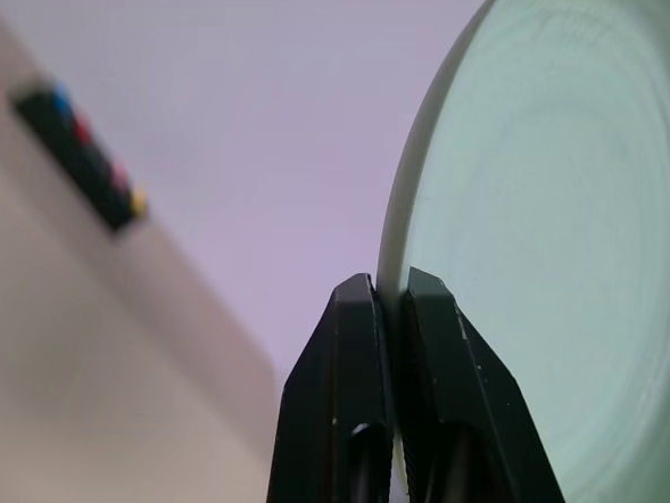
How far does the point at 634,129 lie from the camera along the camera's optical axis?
0.518 ft

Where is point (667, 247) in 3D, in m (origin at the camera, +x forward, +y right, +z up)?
(0.176, 0.132, 0.002)

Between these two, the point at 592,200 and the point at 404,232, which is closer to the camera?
the point at 404,232

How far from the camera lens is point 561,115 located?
0.138 meters

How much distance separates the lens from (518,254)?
0.132 m

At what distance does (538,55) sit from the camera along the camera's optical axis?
0.126 metres

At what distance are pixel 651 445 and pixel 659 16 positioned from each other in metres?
0.152

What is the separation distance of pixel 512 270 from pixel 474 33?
0.069 m

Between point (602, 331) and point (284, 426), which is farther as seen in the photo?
point (602, 331)

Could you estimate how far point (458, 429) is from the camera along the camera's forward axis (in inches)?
2.43

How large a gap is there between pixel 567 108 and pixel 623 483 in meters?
0.132

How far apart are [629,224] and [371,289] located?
0.430 feet

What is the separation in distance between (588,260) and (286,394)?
129mm

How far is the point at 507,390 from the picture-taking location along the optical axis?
6.5 cm

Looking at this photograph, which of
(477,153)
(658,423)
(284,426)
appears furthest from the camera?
(658,423)

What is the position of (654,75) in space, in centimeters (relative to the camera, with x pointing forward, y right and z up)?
(15.5, 11.1, 6.1)

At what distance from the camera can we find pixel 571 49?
134mm

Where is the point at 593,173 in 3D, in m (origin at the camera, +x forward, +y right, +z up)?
(0.150, 0.087, 0.026)

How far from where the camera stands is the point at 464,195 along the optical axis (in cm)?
11.9

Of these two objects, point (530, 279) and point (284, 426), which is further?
point (530, 279)

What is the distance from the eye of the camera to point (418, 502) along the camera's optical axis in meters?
0.068

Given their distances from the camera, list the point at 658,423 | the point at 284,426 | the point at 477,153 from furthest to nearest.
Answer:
the point at 658,423, the point at 477,153, the point at 284,426

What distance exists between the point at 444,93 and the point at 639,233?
130 millimetres
